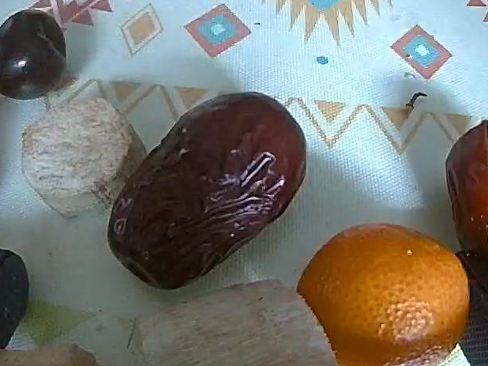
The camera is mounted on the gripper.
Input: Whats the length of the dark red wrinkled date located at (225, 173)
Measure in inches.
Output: 2.0 inches.
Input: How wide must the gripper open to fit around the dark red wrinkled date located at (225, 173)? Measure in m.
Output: 0.029 metres.
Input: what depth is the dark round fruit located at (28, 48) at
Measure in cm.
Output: 13.1 centimetres.
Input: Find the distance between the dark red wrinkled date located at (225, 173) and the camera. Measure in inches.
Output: 4.0 inches.
